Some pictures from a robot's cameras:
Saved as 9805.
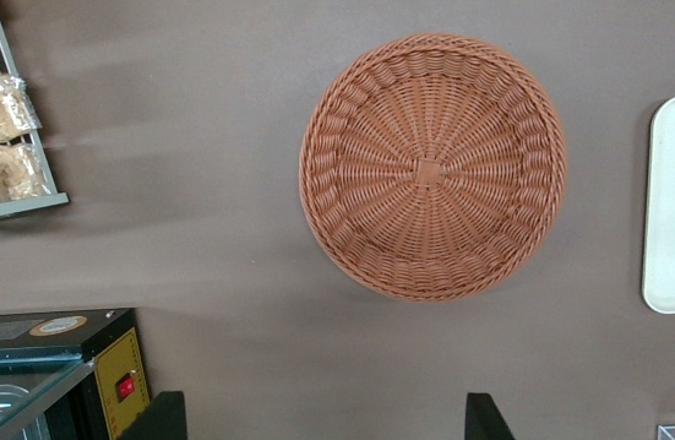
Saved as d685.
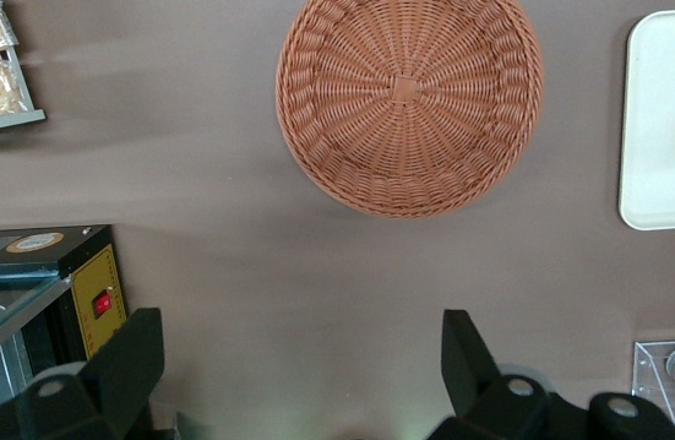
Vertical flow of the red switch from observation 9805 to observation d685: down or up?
Up.
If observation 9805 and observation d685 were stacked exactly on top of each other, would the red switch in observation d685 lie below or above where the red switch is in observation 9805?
Above.
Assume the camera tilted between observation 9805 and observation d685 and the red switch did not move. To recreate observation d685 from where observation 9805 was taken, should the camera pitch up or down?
Down.
